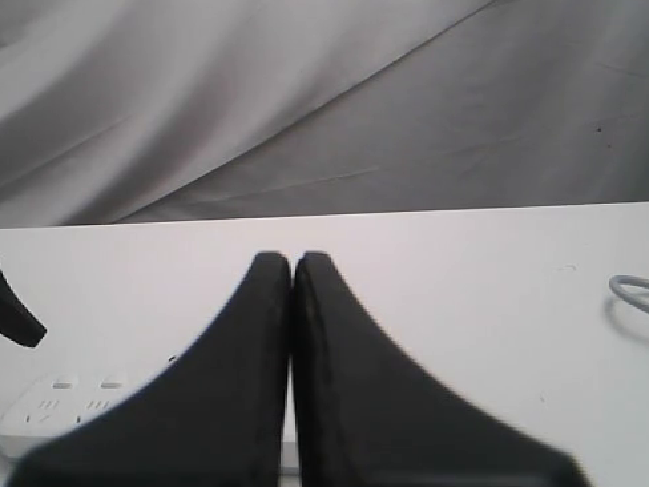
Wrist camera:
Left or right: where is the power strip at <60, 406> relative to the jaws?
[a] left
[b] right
a
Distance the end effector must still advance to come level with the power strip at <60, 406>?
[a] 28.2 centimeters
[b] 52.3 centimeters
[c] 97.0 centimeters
a
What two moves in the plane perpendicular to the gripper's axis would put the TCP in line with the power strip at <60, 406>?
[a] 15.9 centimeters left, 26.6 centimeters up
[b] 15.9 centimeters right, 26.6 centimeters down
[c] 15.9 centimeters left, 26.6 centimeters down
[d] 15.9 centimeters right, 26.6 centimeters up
c
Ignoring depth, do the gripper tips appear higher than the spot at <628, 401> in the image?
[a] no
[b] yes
b
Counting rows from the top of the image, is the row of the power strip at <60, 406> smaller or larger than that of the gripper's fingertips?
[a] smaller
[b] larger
b
